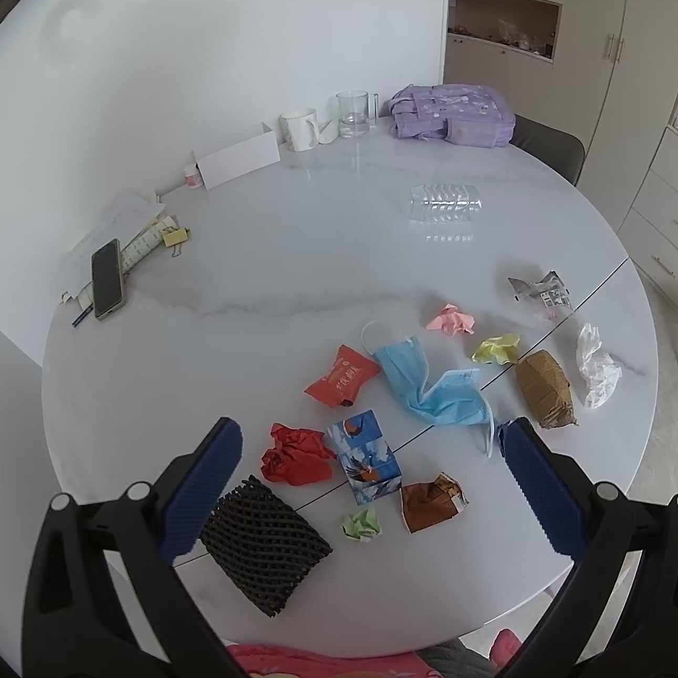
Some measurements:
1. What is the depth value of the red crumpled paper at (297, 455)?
29.6 cm
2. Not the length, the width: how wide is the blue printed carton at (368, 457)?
4.8 cm
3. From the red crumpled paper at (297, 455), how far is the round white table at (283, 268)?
29.0 cm
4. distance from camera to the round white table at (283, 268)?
47.5 cm
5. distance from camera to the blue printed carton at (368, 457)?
29.4 cm
